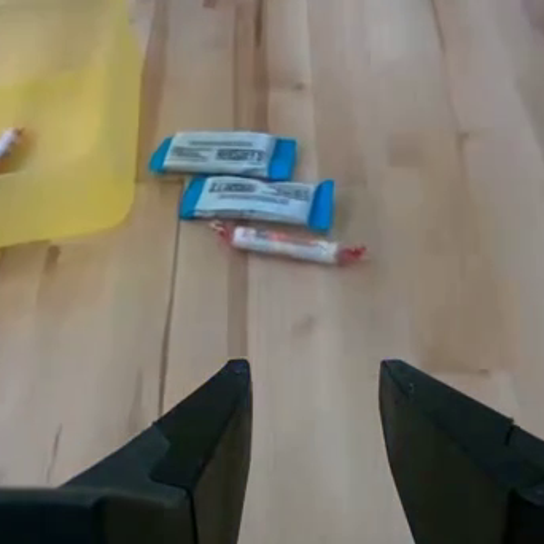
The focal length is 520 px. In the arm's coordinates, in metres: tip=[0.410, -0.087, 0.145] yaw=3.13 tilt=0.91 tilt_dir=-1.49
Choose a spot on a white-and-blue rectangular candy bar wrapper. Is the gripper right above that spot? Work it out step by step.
White-and-blue rectangular candy bar wrapper: at (323, 199)
Spot straight below the gripper: (335, 503)
Error right in the image ≈ 0.004 m
Error up in the image ≈ 0.165 m
Image right, in the arm's axes = (cos(yaw), sin(yaw)) = (cos(3.13), sin(3.13)) = (-1.000, 0.012)
Image up, in the arm's axes = (-sin(yaw), cos(yaw)) = (-0.012, -1.000)
Move = error right · image right + error up · image up = 0.004 · (-1.000, 0.012) + 0.165 · (-0.012, -1.000) = (-0.006, -0.165) m
Target = tip + move = (0.410, -0.087) + (-0.006, -0.165) = (0.404, -0.252) m
Distance to move = √((-0.006)² + (-0.165)²) = 0.165 m
Lined up (within 0.02 m)? 0.165 ≥ 0.02, so no
